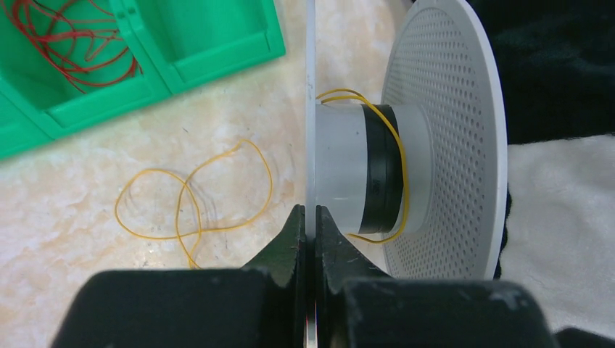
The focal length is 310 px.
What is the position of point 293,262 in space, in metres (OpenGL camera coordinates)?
(-0.005, -0.024, -0.084)

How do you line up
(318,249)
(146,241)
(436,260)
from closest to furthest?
(318,249), (436,260), (146,241)

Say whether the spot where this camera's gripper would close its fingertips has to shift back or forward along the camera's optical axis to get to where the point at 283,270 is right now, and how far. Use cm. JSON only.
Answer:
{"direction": "back", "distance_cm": 7.1}

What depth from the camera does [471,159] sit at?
12.1cm

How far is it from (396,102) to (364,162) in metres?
0.07

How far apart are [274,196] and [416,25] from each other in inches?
8.23

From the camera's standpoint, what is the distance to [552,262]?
0.22m

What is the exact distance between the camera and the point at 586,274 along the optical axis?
20.3 cm

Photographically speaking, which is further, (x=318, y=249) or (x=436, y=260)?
(x=436, y=260)

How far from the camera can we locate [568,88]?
7.71 inches

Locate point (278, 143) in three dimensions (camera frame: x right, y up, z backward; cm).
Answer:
(-3.7, 3.3, -33.4)

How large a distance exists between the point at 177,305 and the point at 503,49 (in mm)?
268

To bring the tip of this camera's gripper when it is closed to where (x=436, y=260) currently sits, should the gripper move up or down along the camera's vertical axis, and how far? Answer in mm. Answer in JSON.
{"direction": "down", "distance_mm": 22}

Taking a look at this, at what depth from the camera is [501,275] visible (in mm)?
265

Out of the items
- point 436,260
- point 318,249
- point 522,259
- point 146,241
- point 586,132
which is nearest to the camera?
point 318,249

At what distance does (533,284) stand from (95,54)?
18.33 inches

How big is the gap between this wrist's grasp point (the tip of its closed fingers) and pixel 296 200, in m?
0.18

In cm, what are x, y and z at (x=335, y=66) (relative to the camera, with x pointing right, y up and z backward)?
(2.5, 11.8, -34.4)

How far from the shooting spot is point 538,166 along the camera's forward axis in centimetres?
23.6

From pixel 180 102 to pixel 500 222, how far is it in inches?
12.69

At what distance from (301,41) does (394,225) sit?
252mm

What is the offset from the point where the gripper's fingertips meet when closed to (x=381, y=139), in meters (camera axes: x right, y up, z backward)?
(0.036, 0.037, -0.014)

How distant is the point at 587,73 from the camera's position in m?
0.19

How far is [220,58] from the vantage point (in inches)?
11.75

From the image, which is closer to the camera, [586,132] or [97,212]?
[586,132]

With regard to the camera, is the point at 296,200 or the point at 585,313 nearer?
the point at 585,313

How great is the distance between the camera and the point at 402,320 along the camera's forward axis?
0.101 feet
